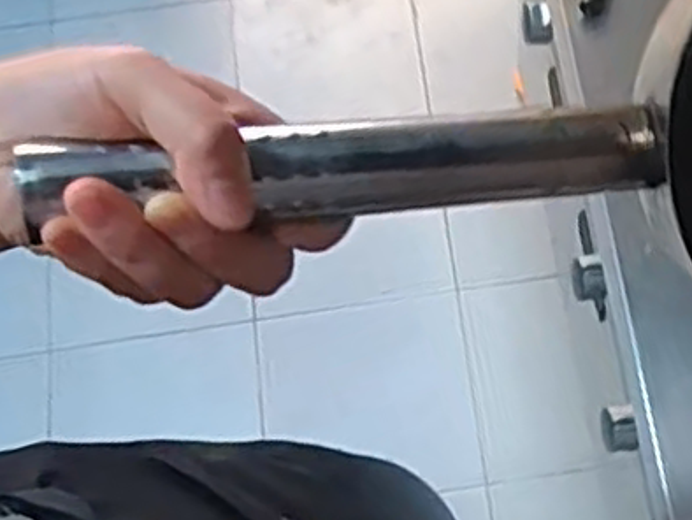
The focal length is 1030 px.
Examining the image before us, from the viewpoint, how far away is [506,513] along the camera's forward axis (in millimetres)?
1360

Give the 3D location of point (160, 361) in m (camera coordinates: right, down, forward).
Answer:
(-0.262, 0.149, 1.547)

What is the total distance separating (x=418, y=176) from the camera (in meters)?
0.344

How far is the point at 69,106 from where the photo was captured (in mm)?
324

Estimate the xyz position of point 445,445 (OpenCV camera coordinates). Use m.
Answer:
(0.138, 0.258, 1.414)

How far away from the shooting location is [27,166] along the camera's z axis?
0.317m

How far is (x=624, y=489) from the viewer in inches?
52.66

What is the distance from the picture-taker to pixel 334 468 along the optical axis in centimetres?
74.6

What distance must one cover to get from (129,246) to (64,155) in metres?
0.033

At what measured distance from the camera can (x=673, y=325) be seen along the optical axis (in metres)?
0.618

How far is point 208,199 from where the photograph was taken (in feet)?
1.020

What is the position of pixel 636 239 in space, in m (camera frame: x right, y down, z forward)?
(0.179, -0.013, 0.621)

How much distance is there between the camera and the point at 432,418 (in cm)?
143.2
